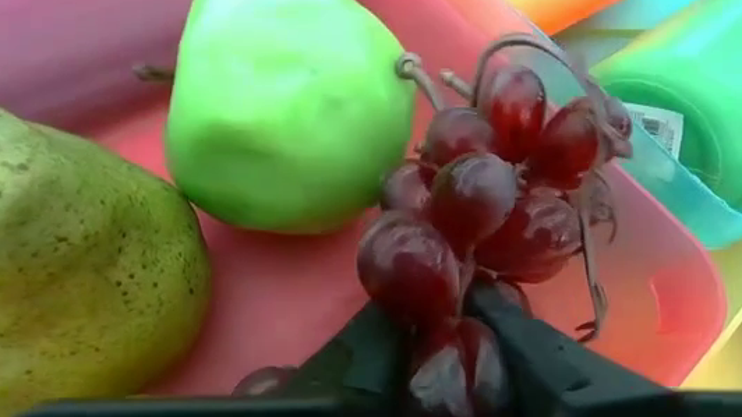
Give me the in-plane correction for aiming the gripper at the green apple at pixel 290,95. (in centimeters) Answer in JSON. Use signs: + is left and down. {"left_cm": 3, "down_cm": -5}
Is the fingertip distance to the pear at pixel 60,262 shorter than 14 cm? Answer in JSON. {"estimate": true}
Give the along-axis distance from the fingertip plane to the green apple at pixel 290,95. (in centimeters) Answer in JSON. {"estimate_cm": 1}
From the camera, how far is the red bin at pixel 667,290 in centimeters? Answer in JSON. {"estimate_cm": 11}
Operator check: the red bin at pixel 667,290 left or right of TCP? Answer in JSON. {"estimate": "right"}
